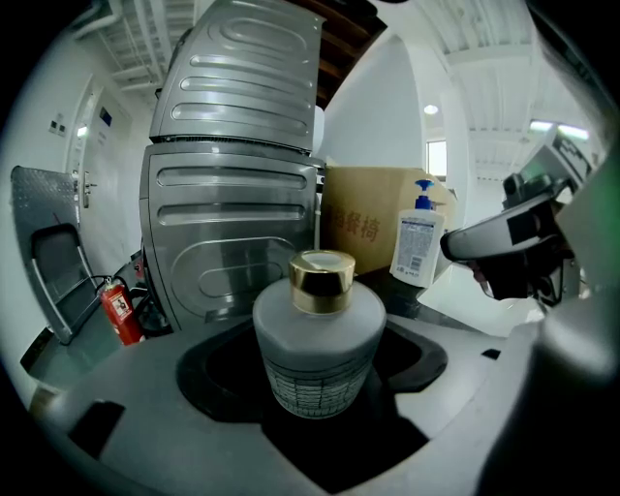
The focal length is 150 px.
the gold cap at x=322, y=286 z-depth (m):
0.074
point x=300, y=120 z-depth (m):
0.366
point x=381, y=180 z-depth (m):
0.456
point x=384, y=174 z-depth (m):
0.445
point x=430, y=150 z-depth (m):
4.554
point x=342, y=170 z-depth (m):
0.597
